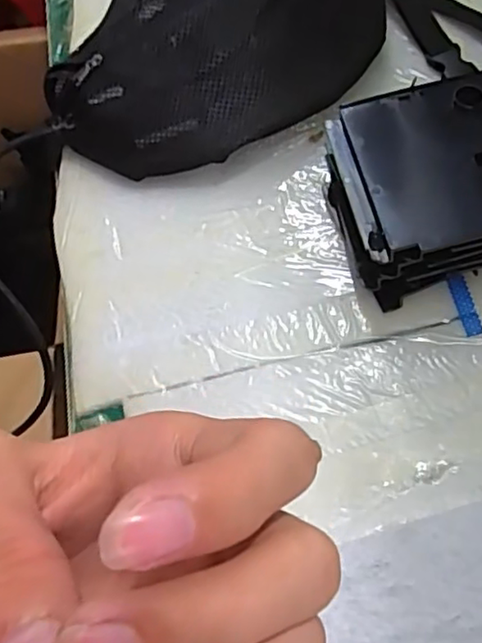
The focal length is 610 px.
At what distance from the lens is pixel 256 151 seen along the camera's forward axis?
485mm

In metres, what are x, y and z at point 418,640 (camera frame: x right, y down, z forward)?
(0.094, 0.167, 0.304)

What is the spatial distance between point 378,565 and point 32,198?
4.019 ft

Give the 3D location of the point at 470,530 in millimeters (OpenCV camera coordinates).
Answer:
(129, 117, 321)

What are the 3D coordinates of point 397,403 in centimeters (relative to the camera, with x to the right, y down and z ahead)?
(9.9, 5.1, 36.4)

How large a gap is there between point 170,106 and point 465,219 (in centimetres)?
25.1

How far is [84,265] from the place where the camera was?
461 millimetres

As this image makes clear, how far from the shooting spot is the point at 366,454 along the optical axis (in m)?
0.352

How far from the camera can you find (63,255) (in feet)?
1.553

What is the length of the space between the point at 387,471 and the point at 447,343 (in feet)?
0.301

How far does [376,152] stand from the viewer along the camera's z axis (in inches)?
15.00

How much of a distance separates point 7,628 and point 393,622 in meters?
0.249

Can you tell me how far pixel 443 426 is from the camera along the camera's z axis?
0.351 m

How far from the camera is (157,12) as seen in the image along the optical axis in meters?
0.479

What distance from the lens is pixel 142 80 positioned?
18.39 inches

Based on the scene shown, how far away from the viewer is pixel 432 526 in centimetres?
32.7

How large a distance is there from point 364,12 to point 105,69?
219mm
